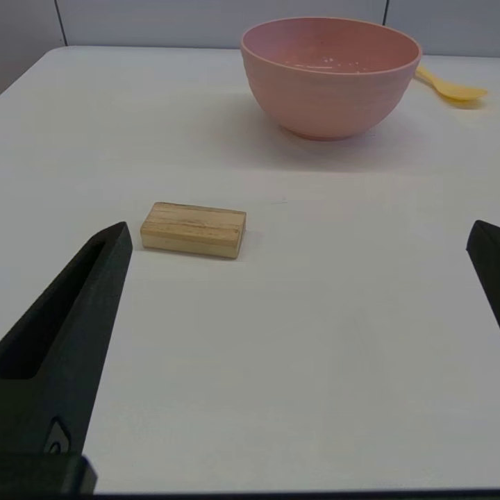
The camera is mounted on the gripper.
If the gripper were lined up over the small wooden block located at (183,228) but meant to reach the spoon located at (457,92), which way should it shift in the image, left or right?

right

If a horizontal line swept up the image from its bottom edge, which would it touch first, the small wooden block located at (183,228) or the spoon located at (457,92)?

the small wooden block

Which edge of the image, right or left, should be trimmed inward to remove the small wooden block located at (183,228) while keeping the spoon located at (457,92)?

left

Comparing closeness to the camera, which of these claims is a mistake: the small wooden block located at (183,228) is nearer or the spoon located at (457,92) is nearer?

the spoon is nearer

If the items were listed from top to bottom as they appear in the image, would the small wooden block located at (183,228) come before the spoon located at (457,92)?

no

